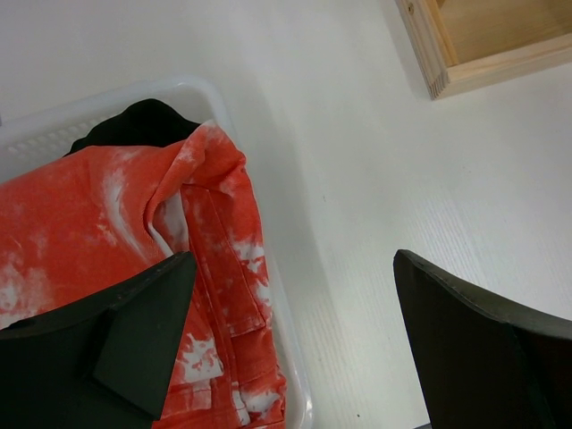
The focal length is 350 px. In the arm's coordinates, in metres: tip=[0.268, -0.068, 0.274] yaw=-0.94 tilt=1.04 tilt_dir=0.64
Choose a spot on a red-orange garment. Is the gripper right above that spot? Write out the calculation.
Red-orange garment: at (107, 214)
Where the gripper would land: (299, 270)
Gap right in the picture ≈ -0.137 m
Gap up in the picture ≈ 0.037 m
Picture right, in the arm's axes = (cos(yaw), sin(yaw)) = (cos(-0.94), sin(-0.94)) = (0.590, -0.808)
Picture up, in the arm's axes = (-sin(yaw), cos(yaw)) = (0.808, 0.590)
Move = gap right × picture right + gap up × picture up = -0.137 × (0.590, -0.808) + 0.037 × (0.808, 0.590) = (-0.051, 0.133) m
Goal = tip + move = (0.268, -0.068) + (-0.051, 0.133) = (0.217, 0.065) m
Distance to move = √((-0.051)² + 0.133²) = 0.142 m
Lined up (within 0.02 m)? 0.142 ≥ 0.02, so no
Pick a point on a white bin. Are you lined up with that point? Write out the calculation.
White bin: at (179, 89)
Where the gripper would land: (299, 270)
Gap right in the picture ≈ -0.109 m
Gap up in the picture ≈ 0.164 m
Picture right, in the arm's axes = (cos(yaw), sin(yaw)) = (cos(-0.94), sin(-0.94)) = (0.590, -0.808)
Picture up, in the arm's axes = (-sin(yaw), cos(yaw)) = (0.808, 0.590)
Move = gap right × picture right + gap up × picture up = -0.109 × (0.590, -0.808) + 0.164 × (0.808, 0.590) = (0.068, 0.185) m
Goal = tip + move = (0.268, -0.068) + (0.068, 0.185) = (0.336, 0.117) m
Distance to move = √(0.068² + 0.185²) = 0.197 m
Lined up (within 0.02 m)? 0.197 ≥ 0.02, so no
